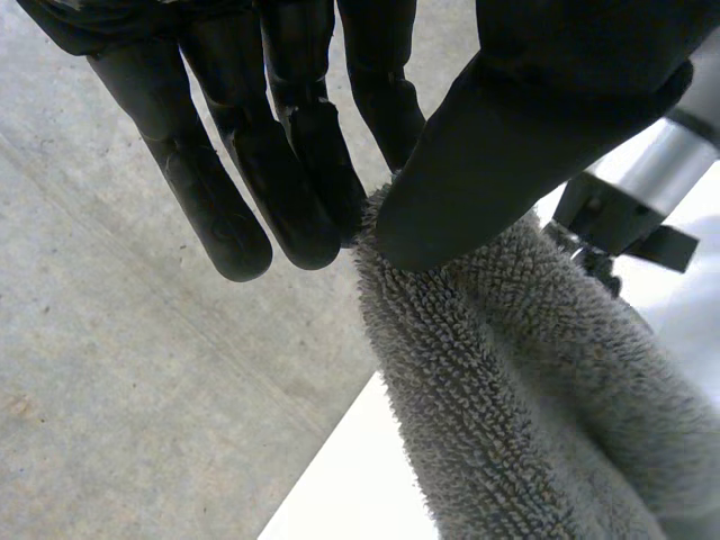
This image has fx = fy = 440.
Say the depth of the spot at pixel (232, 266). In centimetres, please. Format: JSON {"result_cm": 12.1}
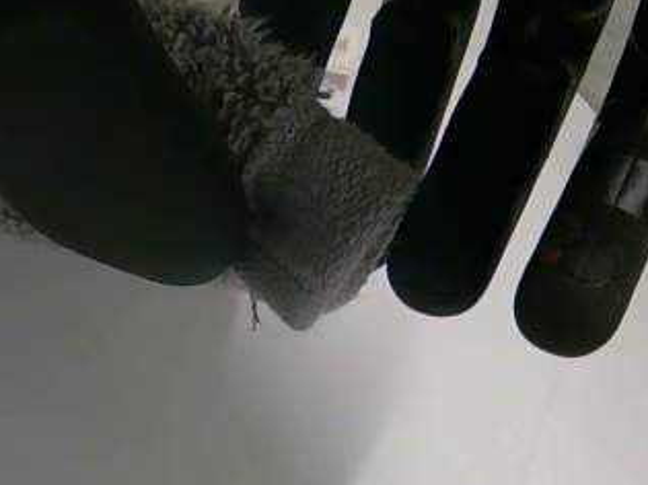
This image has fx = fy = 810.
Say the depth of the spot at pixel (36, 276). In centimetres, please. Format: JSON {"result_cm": 19.8}
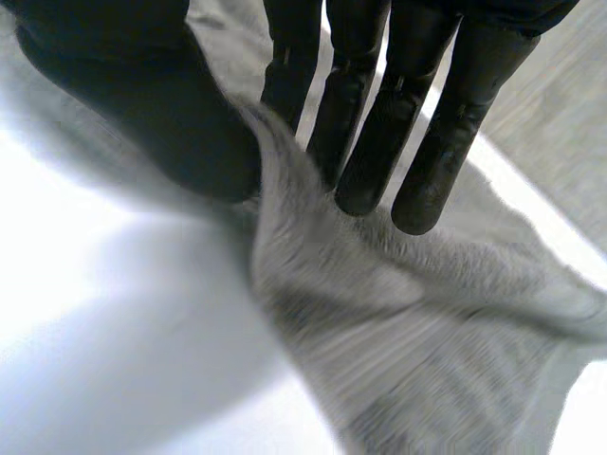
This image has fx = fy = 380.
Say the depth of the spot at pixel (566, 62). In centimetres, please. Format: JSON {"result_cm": 54.7}
